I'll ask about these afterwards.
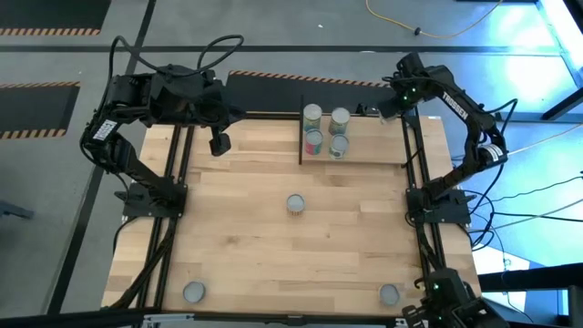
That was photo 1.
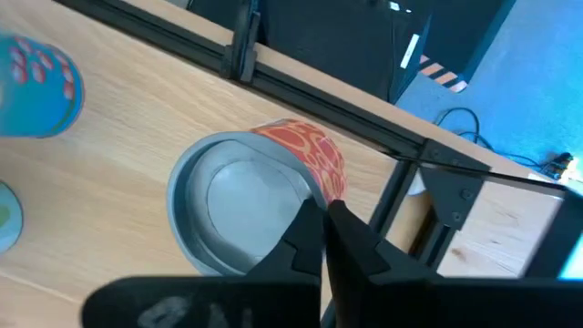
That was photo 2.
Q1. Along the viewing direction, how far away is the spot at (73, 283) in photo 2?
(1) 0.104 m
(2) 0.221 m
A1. 2

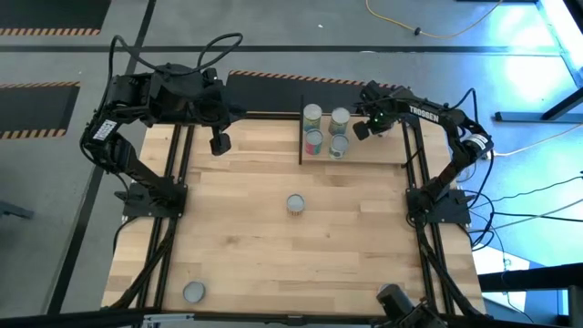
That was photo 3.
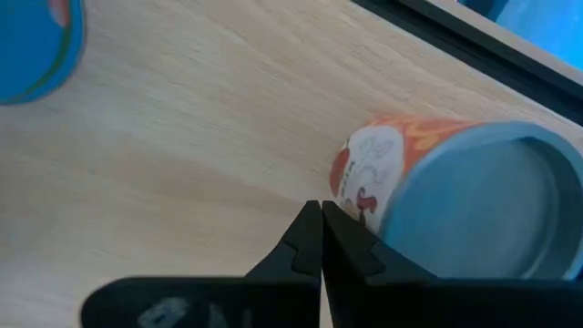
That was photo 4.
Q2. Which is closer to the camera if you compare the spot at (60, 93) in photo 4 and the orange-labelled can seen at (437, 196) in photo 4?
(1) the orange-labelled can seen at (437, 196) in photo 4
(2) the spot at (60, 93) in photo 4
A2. 1

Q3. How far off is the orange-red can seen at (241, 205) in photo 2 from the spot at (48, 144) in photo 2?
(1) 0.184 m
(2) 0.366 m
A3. 1

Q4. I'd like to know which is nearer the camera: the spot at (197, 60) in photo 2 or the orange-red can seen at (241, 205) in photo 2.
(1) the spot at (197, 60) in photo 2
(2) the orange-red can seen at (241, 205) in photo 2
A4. 2

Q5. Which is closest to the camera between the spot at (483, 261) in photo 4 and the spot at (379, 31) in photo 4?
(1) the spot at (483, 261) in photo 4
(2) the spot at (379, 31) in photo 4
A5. 1

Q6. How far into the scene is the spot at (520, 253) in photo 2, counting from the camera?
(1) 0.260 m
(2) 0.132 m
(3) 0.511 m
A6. 1

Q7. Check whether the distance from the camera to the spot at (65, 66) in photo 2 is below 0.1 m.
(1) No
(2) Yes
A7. 1

